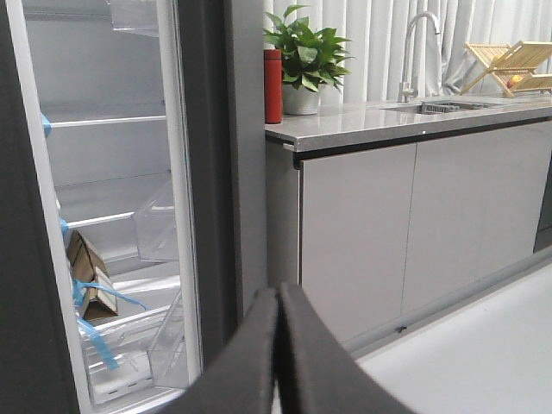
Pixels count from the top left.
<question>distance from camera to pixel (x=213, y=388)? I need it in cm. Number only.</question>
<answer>7</answer>
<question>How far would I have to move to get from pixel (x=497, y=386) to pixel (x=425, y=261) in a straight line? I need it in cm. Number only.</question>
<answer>48</answer>
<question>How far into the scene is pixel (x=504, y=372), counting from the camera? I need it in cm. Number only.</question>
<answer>140</answer>
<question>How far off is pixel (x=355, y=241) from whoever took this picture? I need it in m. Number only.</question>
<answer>1.39</answer>
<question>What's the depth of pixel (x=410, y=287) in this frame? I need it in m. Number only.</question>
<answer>1.62</answer>
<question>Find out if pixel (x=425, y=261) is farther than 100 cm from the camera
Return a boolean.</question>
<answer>True</answer>
